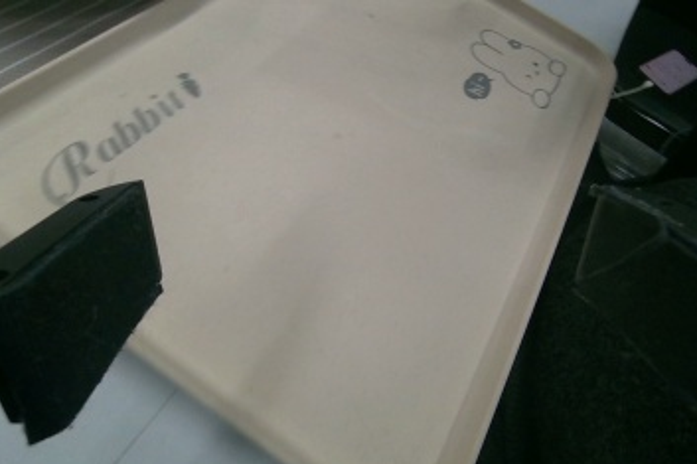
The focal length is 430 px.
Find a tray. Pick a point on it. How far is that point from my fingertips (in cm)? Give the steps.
Where the fingertips would meet: at (358, 218), depth ≈ 10.8 cm
Tray: at (316, 198), depth ≈ 22.3 cm
Forward = object depth - fingertip depth = 22.3 - 10.8 = 11.5 cm
Right of the fingertips ≈ -1.7 cm
Down from the fingertips ≈ -1.5 cm
Straight-line distance = √(forward² + right² + down²) = √(11.5² + (-1.7)² + (-1.5)²) = 11.7 cm
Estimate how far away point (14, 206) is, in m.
0.185
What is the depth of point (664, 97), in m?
0.767
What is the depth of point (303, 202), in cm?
22.0
